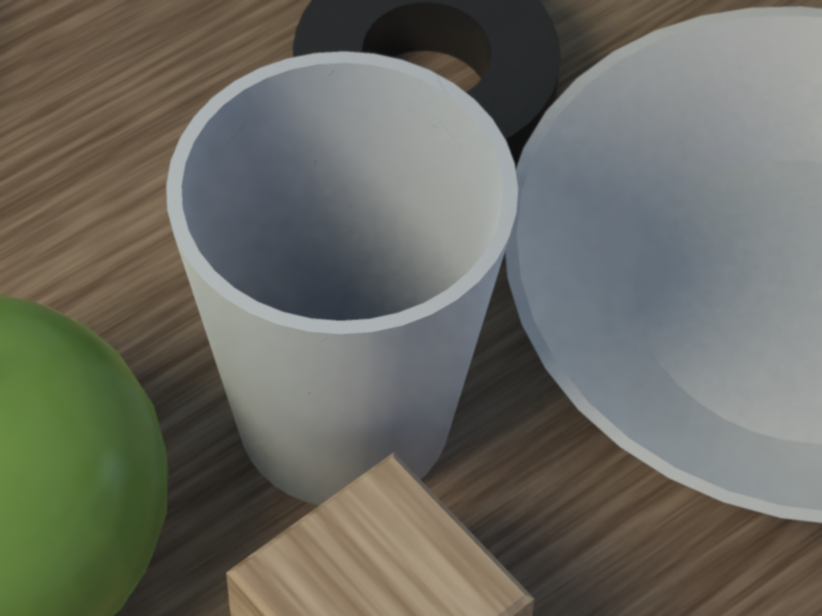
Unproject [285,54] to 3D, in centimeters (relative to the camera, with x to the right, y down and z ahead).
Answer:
(-3.2, -6.5, 59.0)

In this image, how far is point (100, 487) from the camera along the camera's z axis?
1.478 ft

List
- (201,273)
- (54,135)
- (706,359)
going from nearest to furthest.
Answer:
(201,273) < (706,359) < (54,135)

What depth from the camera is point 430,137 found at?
483 millimetres

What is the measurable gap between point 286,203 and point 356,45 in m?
0.079

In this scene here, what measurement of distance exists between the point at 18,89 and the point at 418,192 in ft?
0.445

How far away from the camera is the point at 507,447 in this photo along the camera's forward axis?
0.526 m

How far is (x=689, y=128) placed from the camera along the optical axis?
0.566 meters

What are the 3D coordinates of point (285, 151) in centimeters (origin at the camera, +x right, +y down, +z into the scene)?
(-2.7, -3.3, 49.0)

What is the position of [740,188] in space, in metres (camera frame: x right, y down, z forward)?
(0.081, -0.030, 0.564)

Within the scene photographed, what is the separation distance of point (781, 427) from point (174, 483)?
0.457ft

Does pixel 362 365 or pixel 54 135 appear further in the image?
pixel 54 135

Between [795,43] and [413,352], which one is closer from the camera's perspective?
[413,352]

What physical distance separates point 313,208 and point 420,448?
0.191ft

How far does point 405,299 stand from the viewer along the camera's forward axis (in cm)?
52.4

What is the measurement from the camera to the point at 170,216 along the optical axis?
452 millimetres

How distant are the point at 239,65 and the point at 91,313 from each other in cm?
8.3

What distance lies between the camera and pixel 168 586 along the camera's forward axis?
19.88 inches

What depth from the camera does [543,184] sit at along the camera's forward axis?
54.1 cm

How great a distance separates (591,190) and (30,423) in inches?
6.52

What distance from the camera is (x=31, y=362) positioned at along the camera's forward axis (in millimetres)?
453

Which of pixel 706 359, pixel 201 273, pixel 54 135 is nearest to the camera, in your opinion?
pixel 201 273

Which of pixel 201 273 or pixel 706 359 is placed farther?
pixel 706 359
